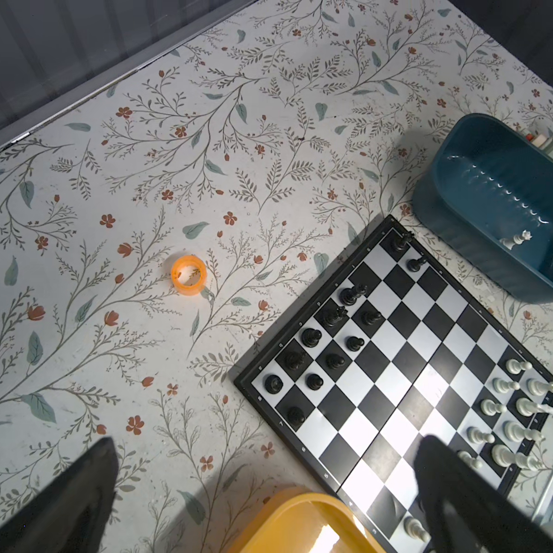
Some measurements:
Q1. To come at the white pawn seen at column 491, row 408 from its side facing away from the gripper, should you approach it from its right or left, in the camera's view?
A1. right

Q2. Does the left half of the photo contain more or less of the black-and-silver checked chessboard seen at column 408, row 388 than the right half?
A2. less

Q3. Suppose a robot must pull the white pawn, not push it, so it ends up further off-centre in the image. Which side of the white pawn should the gripper hold, right or left?
A3. right

